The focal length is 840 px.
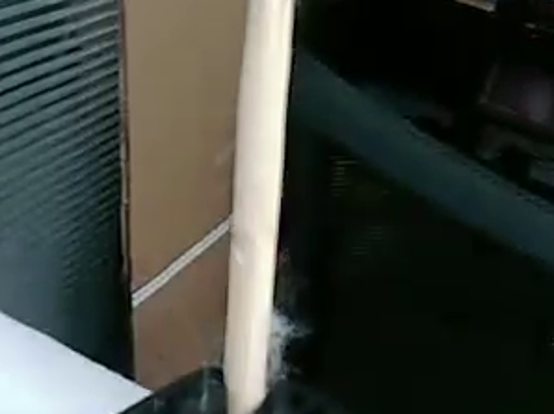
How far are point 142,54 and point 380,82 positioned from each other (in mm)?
563

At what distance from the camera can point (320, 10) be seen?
1528 mm

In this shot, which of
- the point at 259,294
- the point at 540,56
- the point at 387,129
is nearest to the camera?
the point at 259,294

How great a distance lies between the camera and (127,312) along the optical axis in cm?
129.7

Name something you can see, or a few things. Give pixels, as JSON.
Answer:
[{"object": "wooden chopstick", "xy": [263, 182]}, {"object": "dark mesh chair", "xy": [538, 329]}]

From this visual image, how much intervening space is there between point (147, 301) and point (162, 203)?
0.530 feet

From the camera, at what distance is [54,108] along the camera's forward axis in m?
1.088

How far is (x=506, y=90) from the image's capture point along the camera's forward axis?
1.263 metres

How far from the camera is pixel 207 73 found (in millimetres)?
1266

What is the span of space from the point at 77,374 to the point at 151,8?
27.66 inches

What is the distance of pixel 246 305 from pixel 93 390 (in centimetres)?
38.0

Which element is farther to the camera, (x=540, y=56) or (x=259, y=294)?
(x=540, y=56)

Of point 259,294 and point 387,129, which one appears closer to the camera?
point 259,294

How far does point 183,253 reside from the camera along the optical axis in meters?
1.359

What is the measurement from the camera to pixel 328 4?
1.516 meters

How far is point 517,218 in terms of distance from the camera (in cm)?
39.2

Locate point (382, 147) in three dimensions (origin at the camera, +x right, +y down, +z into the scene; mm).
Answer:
(54, -31, 434)

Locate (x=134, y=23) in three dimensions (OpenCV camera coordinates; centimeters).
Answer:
(-18.1, -23.3, 108.3)
